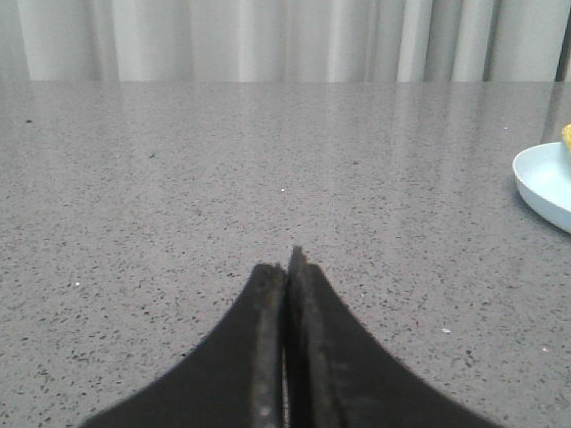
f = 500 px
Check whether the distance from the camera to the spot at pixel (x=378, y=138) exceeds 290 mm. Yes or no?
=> Yes
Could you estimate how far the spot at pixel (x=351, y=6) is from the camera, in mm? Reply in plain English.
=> Roughly 696 mm from the viewpoint.
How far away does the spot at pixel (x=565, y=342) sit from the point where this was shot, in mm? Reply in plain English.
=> About 235 mm.
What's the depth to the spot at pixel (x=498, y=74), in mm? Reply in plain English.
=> It's 772 mm away.
